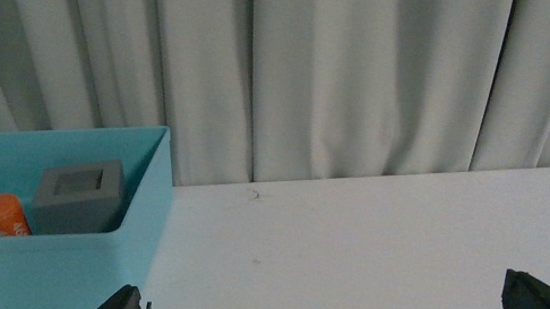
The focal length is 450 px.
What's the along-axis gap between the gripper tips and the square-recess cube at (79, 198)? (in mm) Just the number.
334
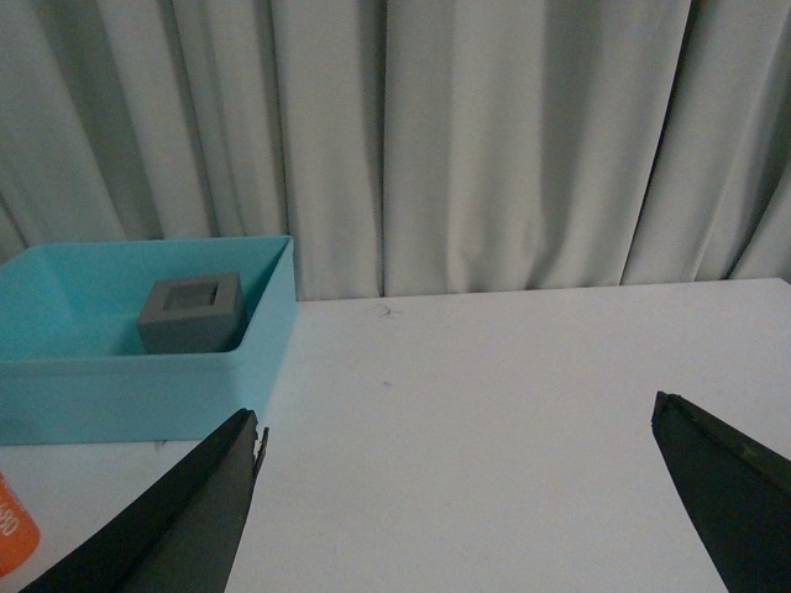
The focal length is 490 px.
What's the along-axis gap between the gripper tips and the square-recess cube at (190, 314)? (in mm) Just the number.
337
